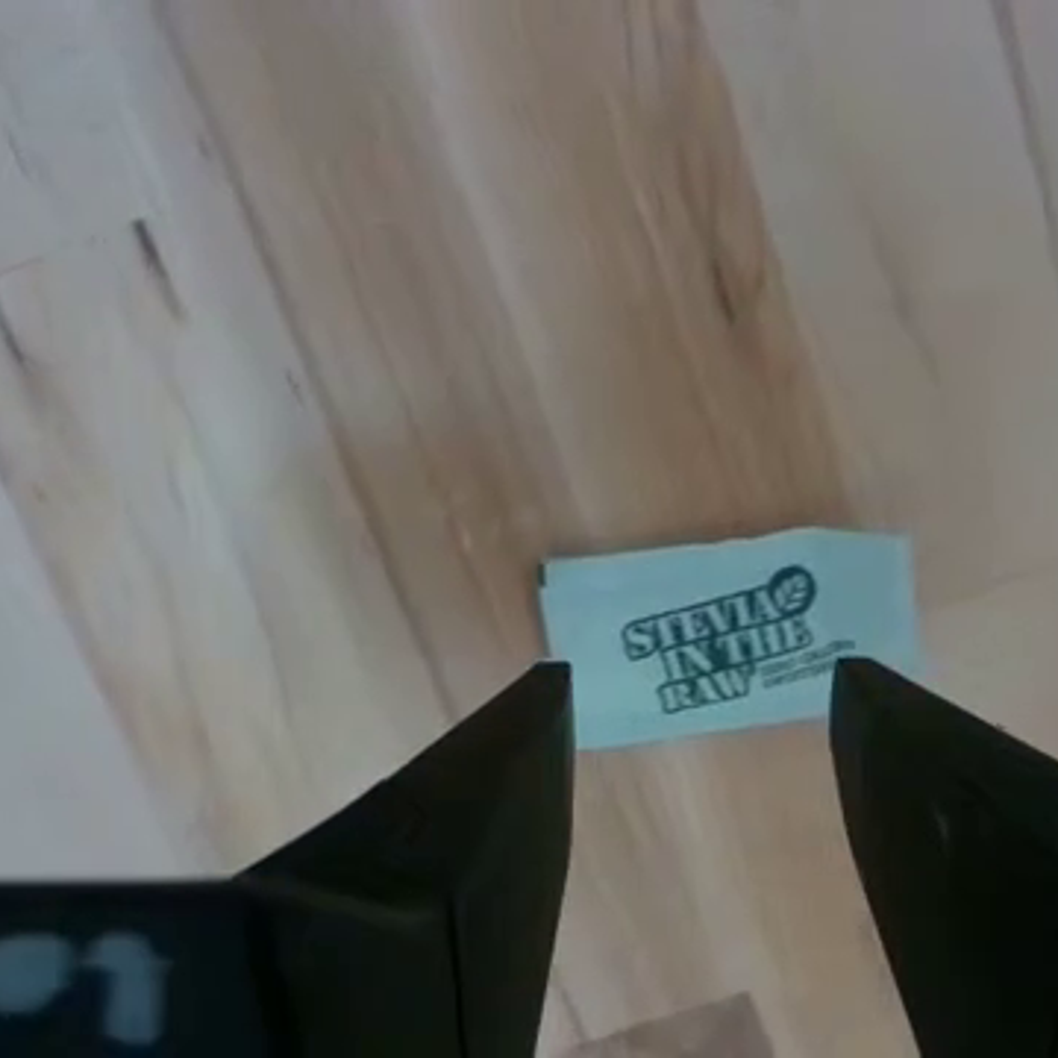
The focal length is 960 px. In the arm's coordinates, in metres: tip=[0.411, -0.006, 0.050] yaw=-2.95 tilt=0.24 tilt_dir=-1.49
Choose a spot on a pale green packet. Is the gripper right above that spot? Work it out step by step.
Pale green packet: pixel (700, 630)
Spot straight below the gripper: (681, 616)
Gap right in the picture ≈ 0.004 m
Gap up in the picture ≈ -0.003 m
Picture right, in the arm's axes = (cos(yaw), sin(yaw)) = (cos(-2.95), sin(-2.95)) = (-0.982, -0.190)
Picture up, in the arm's axes = (-sin(yaw), cos(yaw)) = (0.190, -0.982)
Move = gap right × picture right + gap up × picture up = 0.004 × (-0.982, -0.190) + (-0.003) × (0.190, -0.982) = (-0.004, 0.002) m
New position = tip + move = (0.411, -0.006) + (-0.004, 0.002) = (0.407, -0.004) m
Length of the move = √((-0.004)² + 0.002²) = 0.004 m
Lined up (within 0.02 m)? 0.004 < 0.02, so yes
